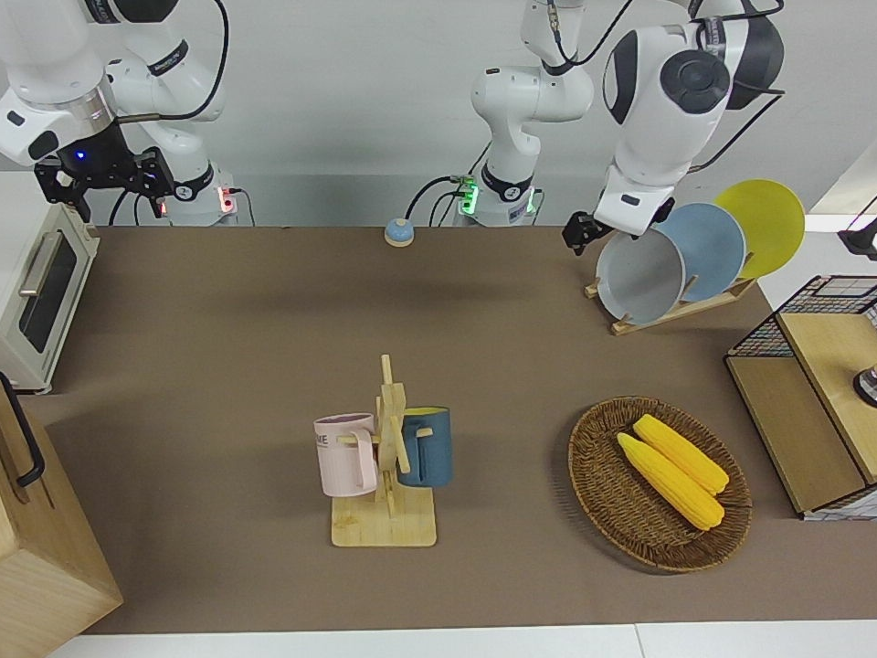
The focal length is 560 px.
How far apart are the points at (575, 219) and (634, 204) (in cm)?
11.8
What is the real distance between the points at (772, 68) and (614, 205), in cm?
21.2
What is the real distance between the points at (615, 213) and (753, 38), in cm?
22.7
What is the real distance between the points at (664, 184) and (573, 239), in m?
0.166
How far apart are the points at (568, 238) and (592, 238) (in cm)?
3.4
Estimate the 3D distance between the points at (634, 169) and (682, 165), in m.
0.052
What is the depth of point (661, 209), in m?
0.821
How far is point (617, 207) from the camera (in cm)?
70.5
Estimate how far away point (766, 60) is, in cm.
62.1
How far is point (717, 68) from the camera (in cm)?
57.9
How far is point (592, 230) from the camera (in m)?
0.839
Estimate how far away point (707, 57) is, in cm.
58.2
